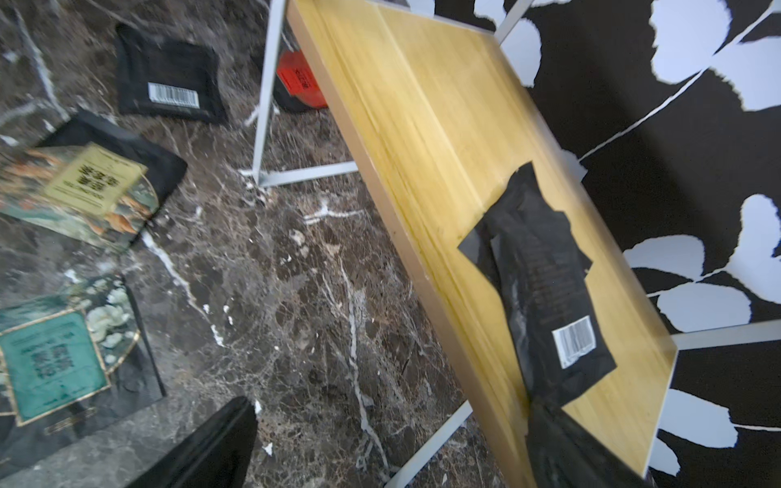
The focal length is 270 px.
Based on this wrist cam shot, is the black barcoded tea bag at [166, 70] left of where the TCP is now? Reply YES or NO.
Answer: YES
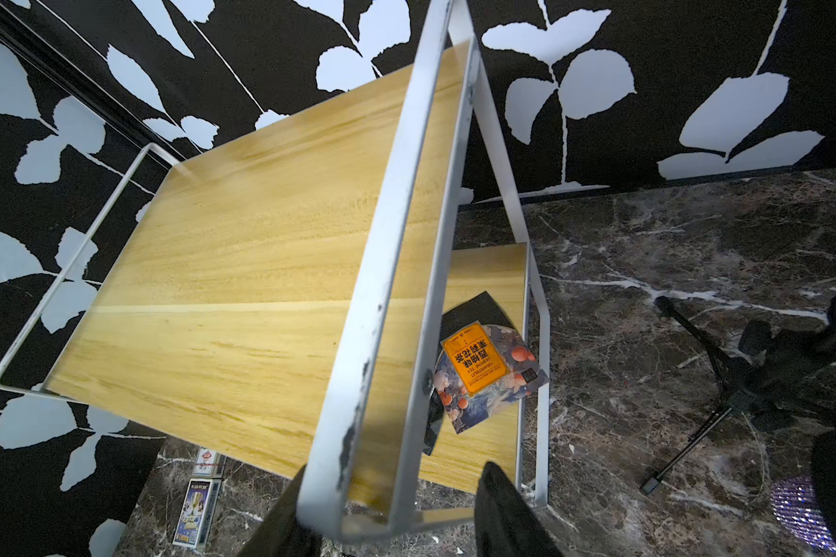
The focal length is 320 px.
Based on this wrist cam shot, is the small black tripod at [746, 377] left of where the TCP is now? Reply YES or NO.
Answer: NO
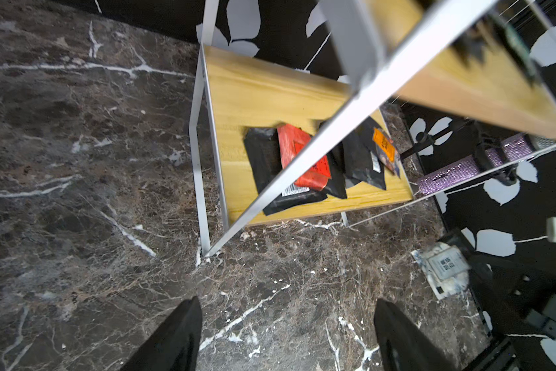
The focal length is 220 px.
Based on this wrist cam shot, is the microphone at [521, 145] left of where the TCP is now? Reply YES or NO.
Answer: NO
